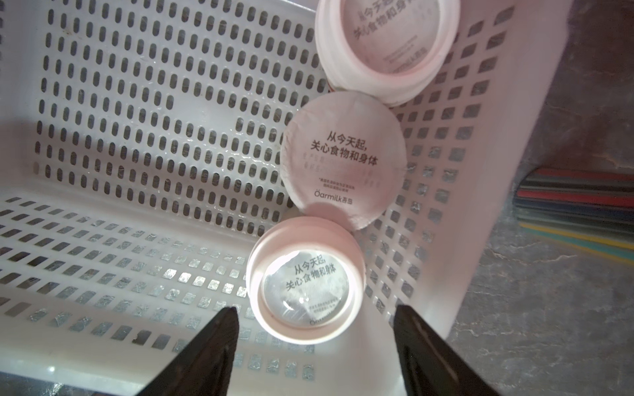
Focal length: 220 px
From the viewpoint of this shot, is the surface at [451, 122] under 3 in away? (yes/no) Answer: No
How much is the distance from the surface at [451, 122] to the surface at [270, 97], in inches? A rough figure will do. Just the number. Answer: 5
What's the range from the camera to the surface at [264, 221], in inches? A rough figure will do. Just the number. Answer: 8
